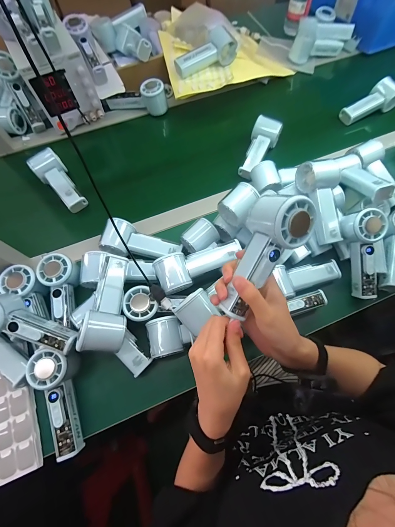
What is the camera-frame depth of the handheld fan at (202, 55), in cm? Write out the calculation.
Edges: (181, 77), (232, 35)
True size across the view: about 16.0 cm
Size in the image = sqrt((232 - 181)^2 + (77 - 35)^2) = 66 px
Focal length: about 250 px
Depth = focal length * true size / size in the image = 250 * 16.0 / 66 = 60.6 cm
